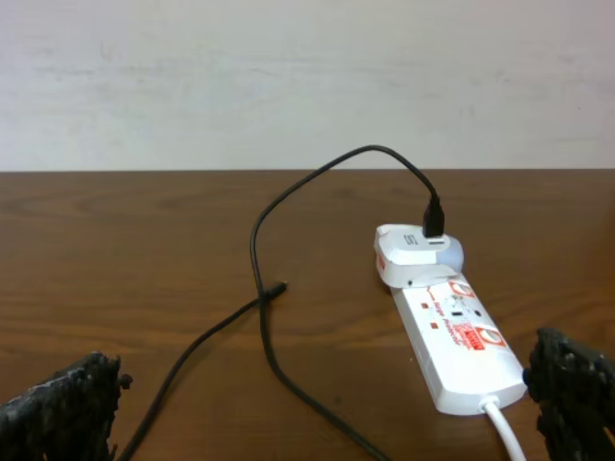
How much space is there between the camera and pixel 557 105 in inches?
23.45

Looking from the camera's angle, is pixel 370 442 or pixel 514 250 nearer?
pixel 370 442

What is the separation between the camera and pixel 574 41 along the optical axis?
55.3 centimetres

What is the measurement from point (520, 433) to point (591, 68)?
0.540m

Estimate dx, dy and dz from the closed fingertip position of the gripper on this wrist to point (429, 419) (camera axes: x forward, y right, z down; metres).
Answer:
(0.174, 0.080, 0.088)

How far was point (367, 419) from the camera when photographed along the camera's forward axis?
27.0 centimetres

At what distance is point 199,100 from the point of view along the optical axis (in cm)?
56.1

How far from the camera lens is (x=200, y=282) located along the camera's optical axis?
15.22 inches

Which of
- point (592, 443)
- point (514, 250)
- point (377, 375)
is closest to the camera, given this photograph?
point (592, 443)

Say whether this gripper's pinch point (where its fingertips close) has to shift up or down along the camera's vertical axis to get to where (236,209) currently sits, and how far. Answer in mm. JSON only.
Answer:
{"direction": "up", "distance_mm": 60}

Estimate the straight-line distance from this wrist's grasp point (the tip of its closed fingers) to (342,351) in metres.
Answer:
0.233

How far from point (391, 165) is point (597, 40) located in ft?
1.043

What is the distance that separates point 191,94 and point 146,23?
0.317 ft

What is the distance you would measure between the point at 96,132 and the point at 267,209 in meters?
0.277

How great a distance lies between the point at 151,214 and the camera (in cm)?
49.5

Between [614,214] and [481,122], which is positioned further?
[481,122]

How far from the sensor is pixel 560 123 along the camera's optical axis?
0.609m

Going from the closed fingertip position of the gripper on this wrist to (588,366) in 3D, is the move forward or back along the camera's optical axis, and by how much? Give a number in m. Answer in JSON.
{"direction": "back", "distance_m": 0.019}

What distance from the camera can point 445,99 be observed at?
581 millimetres

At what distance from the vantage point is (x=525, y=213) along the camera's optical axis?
0.517m

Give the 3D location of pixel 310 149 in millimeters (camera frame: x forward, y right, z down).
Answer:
(606, 5, -119)

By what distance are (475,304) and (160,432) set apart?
24.4cm

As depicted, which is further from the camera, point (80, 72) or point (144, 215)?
point (80, 72)

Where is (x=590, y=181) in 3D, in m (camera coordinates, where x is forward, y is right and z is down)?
(0.608, 0.417, -0.073)

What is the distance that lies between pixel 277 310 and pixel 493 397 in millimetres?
177

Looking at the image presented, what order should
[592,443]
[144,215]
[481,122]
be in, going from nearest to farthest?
1. [592,443]
2. [144,215]
3. [481,122]

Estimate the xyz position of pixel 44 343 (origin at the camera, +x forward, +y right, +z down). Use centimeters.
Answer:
(31.9, -20.3, 8.8)
